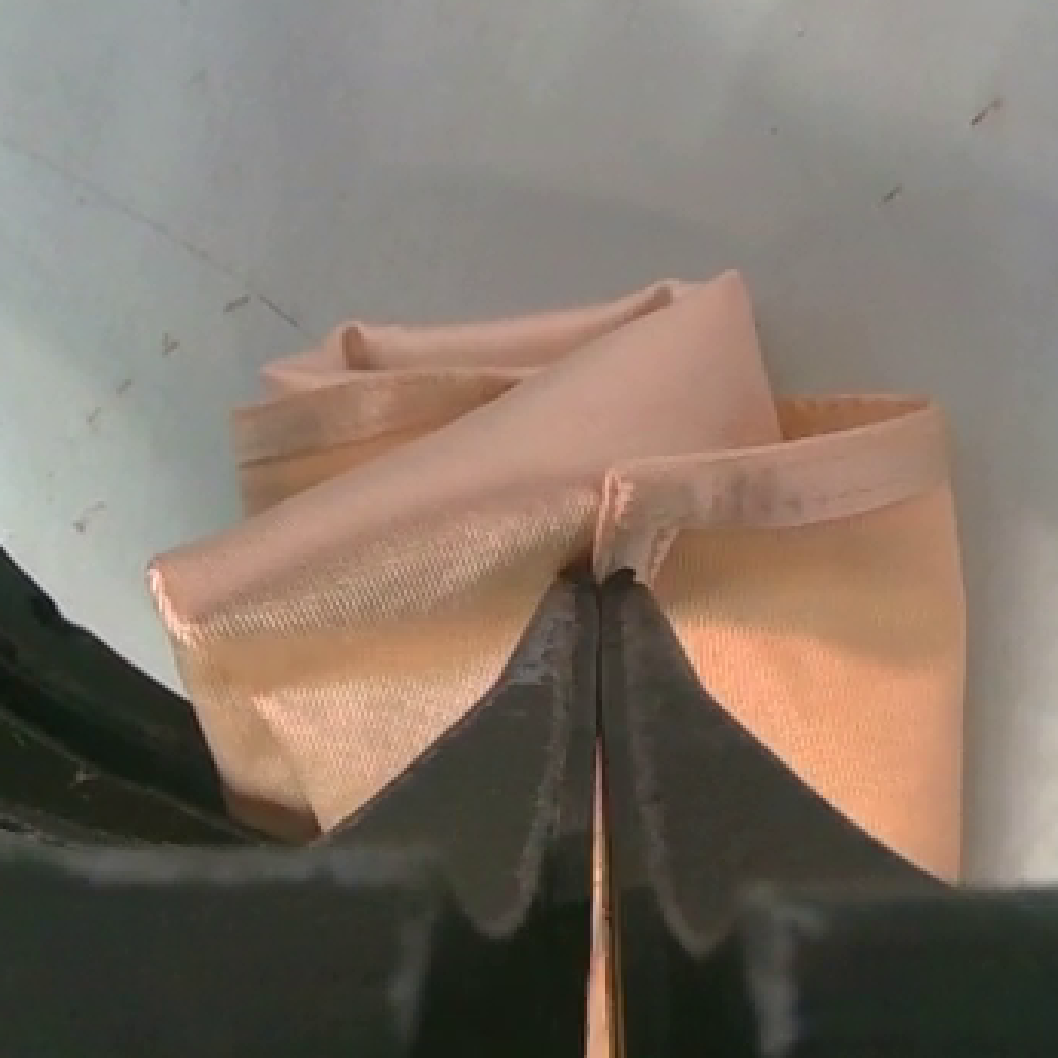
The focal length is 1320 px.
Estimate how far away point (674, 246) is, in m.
0.18
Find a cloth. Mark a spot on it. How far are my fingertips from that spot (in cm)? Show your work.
Where the fingertips would meet: pixel (599, 606), depth: about 14.9 cm
Cloth: pixel (463, 454), depth: about 15.5 cm
Forward = object depth - fingertip depth = 15.5 - 14.9 = 0.6 cm
Right of the fingertips: about -1.6 cm
Down from the fingertips: about -1.7 cm
Distance = sqrt(forward^2 + right^2 + down^2) = sqrt(0.6^2 + (-1.6)^2 + (-1.7)^2) = 2.4 cm
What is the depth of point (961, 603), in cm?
16.0
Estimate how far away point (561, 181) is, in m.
0.19
